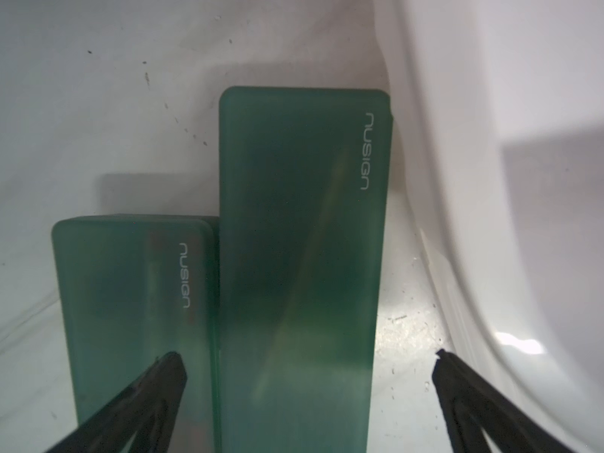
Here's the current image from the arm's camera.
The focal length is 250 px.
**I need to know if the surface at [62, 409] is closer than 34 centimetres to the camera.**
Yep.

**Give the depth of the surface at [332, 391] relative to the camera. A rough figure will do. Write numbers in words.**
Twelve centimetres.

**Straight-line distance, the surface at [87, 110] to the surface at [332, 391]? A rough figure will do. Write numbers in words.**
Eighteen centimetres.

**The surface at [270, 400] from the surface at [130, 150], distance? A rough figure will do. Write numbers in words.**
Thirteen centimetres.

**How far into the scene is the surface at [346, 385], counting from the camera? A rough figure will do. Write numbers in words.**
Eleven centimetres.

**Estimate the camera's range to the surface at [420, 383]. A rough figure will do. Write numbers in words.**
Thirteen centimetres.

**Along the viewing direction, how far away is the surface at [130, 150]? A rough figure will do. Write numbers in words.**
Thirteen centimetres.

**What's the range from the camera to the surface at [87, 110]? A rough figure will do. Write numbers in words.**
Thirteen centimetres.

